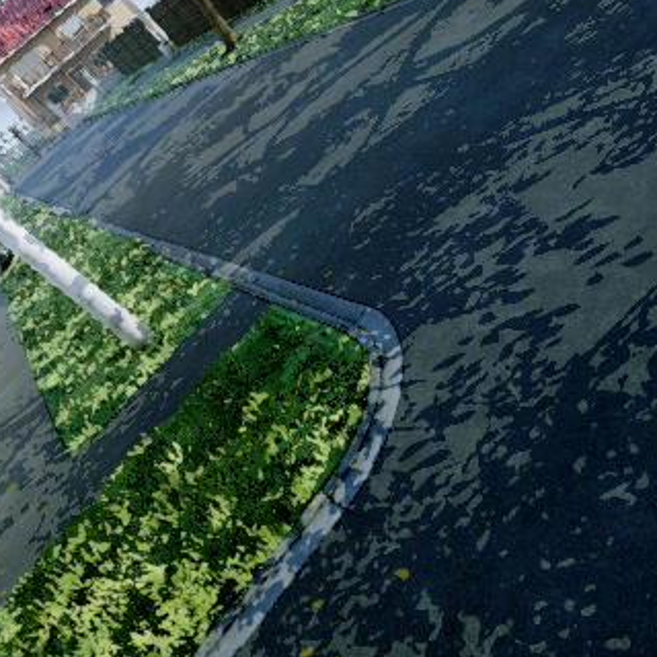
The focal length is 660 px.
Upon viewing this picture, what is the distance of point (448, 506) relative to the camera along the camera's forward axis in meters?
3.84

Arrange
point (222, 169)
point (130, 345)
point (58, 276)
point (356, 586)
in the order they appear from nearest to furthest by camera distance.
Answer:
point (356, 586)
point (58, 276)
point (130, 345)
point (222, 169)

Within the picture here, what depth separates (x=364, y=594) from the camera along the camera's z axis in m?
3.85

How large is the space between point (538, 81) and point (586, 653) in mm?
5678

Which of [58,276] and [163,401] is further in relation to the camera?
[58,276]

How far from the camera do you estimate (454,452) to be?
4070 millimetres

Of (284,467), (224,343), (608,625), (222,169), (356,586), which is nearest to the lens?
(608,625)

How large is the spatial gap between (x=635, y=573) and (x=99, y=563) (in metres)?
4.53

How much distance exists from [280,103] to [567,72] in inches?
323

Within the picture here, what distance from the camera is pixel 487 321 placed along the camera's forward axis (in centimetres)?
467

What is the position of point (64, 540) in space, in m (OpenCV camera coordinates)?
(-2.45, 1.99, 6.67)

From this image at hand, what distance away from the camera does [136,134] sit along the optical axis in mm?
24776

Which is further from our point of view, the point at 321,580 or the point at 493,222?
the point at 493,222

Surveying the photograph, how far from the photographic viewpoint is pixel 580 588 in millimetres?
3003

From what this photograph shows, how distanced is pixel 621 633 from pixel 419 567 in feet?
3.91

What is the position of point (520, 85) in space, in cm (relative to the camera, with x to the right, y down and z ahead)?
(211, -267, 686)

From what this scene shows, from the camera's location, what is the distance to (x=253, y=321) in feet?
23.8

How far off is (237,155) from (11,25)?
2166 inches

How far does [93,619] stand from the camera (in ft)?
17.5

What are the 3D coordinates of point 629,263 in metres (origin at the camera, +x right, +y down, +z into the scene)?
(1.98, -0.43, 4.09)

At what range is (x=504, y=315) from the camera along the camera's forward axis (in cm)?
459

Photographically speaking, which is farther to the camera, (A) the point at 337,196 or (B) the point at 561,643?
(A) the point at 337,196

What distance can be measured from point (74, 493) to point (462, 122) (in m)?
5.75
